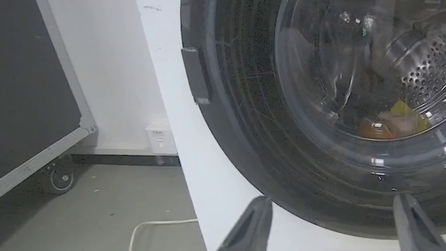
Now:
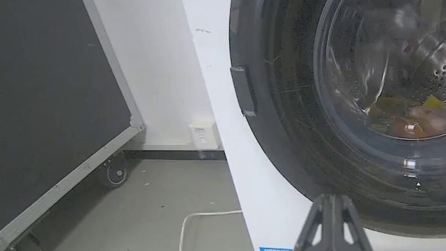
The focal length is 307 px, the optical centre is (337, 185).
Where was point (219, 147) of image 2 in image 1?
[176, 150]
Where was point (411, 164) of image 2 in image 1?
[380, 161]
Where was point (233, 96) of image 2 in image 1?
[185, 82]
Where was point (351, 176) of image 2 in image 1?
[315, 174]
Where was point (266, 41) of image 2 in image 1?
[223, 20]
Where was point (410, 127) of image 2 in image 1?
[377, 125]
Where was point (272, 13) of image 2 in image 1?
out of view
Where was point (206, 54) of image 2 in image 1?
[155, 34]
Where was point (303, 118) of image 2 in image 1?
[264, 109]
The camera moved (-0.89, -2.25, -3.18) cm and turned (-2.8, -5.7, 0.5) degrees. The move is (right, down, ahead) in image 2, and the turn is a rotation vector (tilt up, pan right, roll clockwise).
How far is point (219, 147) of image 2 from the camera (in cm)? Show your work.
Match in image 1: (176, 150)
Lens distortion: small
Without the rotation = (176, 150) rotated by (2.8, 5.7, -0.5) degrees = (212, 138)
Disparity in y = 138 - 147 = -9 px, too small to triangulate
Depth ≈ 113.7 cm
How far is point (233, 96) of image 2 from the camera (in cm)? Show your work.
Match in image 1: (185, 82)
Lens distortion: small
Without the rotation = (185, 82) rotated by (2.8, 5.7, -0.5) degrees = (218, 71)
Disparity in y = 71 - 96 = -25 px
Pixels from centre = 71 - 185 = -114 px
Depth = (focal length · move down - pixels from centre · move ahead) / disparity = (307 · (-2.25) - (-114) · (-3.18)) / (-25) = (-690.75 - 362.52) / (-25) = -1053.27 / (-25) = 42.1 cm
